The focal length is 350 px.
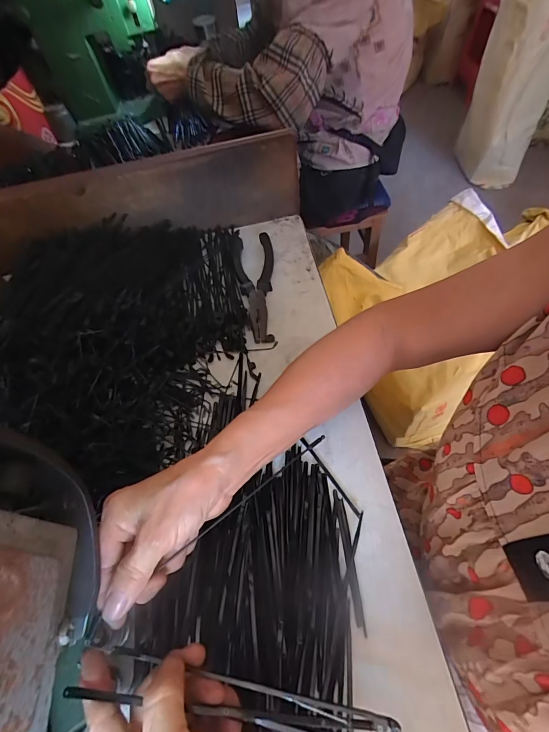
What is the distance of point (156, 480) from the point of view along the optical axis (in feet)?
0.800

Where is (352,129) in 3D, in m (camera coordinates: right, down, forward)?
(0.177, -0.534, 0.794)

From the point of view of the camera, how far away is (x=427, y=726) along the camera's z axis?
0.756 feet

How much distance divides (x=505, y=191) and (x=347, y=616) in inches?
81.40

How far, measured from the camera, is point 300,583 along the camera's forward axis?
0.907 ft

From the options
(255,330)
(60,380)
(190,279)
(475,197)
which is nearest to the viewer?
(60,380)

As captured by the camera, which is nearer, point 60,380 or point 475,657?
point 475,657

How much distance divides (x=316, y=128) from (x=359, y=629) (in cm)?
94.1

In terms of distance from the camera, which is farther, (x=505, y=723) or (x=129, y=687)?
(x=129, y=687)

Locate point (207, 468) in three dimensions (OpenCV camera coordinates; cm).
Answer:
(-4.7, 7.1, 24.4)

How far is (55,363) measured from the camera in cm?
36.1

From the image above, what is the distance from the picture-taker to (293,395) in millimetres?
285

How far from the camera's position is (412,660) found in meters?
0.250

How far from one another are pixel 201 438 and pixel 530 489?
273 mm

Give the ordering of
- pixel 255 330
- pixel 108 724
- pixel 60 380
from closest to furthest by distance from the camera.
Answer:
pixel 108 724
pixel 60 380
pixel 255 330

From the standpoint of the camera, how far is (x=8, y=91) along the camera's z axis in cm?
67.1

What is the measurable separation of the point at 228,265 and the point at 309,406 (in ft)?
0.898

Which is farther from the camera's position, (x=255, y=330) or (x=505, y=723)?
(x=255, y=330)

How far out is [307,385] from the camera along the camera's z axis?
29.4 centimetres

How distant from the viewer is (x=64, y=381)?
1.146 ft

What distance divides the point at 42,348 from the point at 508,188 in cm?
209.0

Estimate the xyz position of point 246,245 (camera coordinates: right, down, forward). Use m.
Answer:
(-0.042, -0.182, 0.529)

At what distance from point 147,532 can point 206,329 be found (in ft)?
0.827
